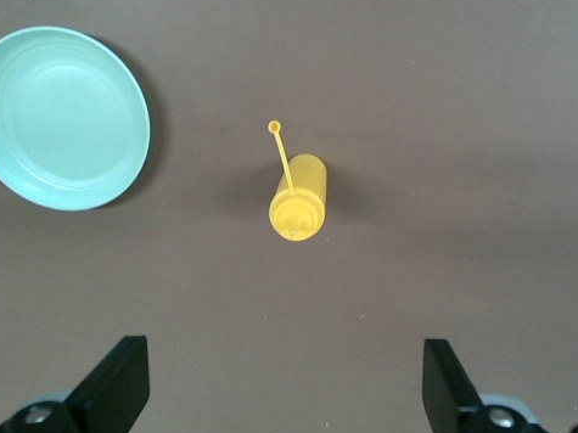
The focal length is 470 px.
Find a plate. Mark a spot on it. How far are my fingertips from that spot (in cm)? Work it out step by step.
Where the fingertips would meet: at (289, 349), depth ≈ 16.4 cm
Plate: at (56, 108), depth ≈ 52.1 cm
Ahead = object depth - fingertip depth = 52.1 - 16.4 = 35.7 cm
Right of the fingertips ≈ -28.4 cm
Down from the fingertips ≈ -13.7 cm
Total distance = √(ahead² + right² + down²) = √(35.7² + (-28.4)² + (-13.7)²) = 47.6 cm
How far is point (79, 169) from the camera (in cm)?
53.8
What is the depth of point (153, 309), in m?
0.59
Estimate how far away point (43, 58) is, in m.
0.50
